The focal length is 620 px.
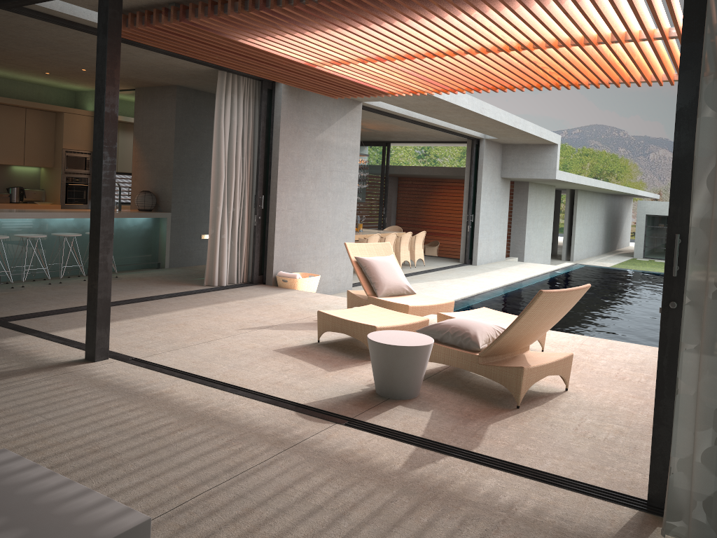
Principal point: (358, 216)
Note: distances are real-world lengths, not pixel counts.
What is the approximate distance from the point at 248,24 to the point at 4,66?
571cm

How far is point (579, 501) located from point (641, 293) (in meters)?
10.6

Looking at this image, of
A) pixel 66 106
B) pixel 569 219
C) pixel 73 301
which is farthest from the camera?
pixel 569 219

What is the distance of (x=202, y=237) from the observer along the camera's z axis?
34.8 feet

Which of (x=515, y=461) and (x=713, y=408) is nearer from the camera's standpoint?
(x=713, y=408)

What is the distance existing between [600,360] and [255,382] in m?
3.18

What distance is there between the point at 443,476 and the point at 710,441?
1.23m

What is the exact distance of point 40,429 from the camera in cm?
337

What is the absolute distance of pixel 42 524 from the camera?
6.60 feet

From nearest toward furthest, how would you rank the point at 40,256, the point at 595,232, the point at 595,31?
the point at 595,31
the point at 40,256
the point at 595,232

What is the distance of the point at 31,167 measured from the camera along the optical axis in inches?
421

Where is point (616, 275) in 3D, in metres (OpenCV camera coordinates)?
(6.47, 1.47, 15.52)

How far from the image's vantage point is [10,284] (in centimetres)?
775

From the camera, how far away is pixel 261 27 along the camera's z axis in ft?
17.5

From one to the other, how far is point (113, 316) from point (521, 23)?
482 cm

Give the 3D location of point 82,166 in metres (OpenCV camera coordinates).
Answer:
(-4.84, -0.89, 10.87)

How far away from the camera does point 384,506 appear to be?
2746mm

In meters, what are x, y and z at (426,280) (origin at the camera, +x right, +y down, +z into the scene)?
(1.38, 1.29, 12.61)

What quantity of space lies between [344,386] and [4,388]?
2235 mm

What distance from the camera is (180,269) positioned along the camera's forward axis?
997 centimetres

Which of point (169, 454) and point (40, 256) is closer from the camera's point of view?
point (169, 454)

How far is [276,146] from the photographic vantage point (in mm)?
8858
